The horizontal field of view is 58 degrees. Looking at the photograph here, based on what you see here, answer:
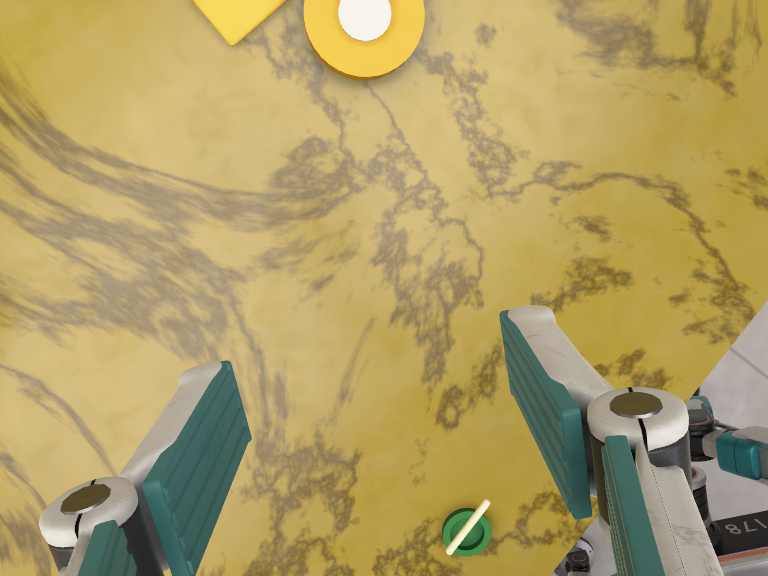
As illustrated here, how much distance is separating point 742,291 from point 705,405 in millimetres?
730

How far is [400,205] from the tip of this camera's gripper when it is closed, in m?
0.41

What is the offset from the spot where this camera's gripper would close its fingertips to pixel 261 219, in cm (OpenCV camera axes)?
(-9.7, -8.5, 39.0)

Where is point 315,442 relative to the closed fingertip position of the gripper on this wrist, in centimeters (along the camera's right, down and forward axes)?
(-5.6, 10.5, 42.6)

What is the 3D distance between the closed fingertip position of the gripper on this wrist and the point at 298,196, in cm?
40.9

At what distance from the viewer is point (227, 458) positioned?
169 mm

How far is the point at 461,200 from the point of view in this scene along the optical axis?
1.883ft

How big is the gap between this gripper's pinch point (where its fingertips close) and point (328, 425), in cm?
43.7

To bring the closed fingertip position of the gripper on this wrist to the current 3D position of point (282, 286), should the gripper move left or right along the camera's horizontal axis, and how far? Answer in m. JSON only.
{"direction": "left", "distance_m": 0.081}

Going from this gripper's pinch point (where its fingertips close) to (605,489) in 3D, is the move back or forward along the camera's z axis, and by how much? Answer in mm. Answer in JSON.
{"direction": "back", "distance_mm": 47}

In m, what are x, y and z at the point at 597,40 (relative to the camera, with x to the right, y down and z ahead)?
(0.175, -0.203, 0.563)

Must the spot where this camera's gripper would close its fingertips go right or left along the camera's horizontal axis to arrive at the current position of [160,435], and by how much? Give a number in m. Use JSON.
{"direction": "left", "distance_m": 0.045}

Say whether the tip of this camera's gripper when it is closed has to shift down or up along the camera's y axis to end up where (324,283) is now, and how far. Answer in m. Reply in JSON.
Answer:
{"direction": "up", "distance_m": 0.033}

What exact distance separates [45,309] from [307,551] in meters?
0.30

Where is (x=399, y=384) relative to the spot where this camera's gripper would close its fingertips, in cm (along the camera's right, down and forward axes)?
(1.7, 5.5, 42.5)

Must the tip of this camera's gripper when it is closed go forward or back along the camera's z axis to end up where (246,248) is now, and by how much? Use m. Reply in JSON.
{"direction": "forward", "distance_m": 0.393}

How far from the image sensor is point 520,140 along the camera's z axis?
22.46 inches

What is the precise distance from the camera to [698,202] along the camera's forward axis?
0.59 metres

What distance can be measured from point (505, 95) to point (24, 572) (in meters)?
0.57

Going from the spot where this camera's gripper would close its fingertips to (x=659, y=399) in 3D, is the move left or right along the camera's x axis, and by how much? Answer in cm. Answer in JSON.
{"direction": "right", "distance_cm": 5.2}
